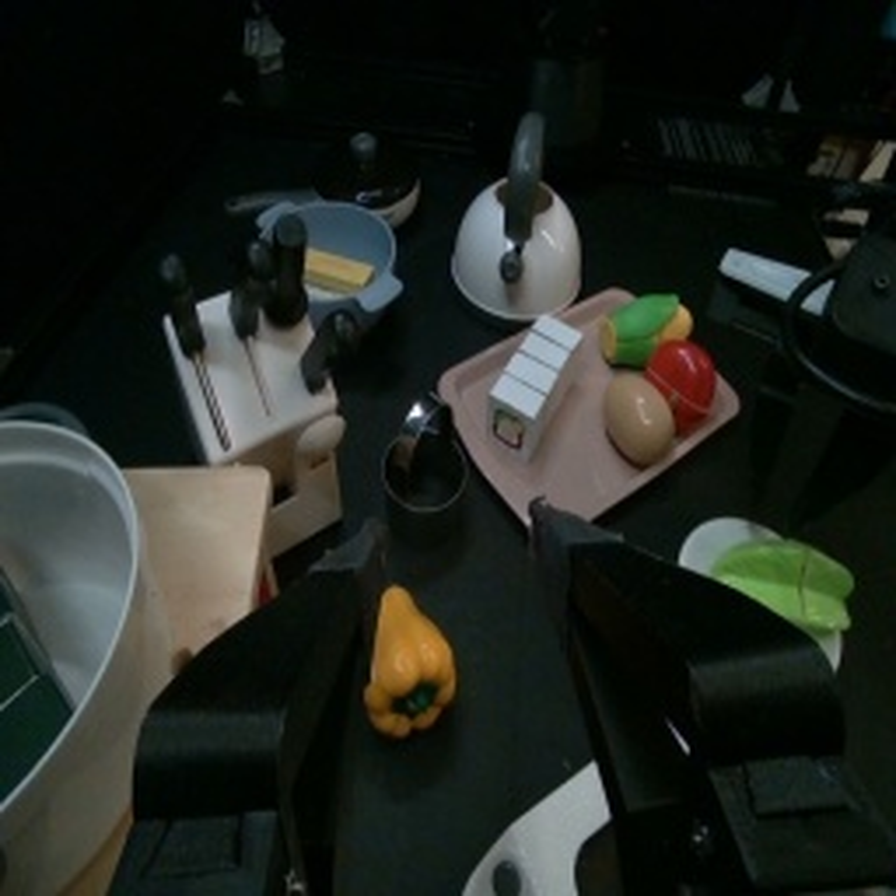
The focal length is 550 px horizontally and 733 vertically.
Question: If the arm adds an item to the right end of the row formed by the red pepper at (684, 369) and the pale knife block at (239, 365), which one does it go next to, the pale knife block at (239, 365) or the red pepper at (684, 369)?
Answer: The red pepper.

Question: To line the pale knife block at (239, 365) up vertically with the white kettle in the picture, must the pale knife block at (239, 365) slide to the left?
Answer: No.

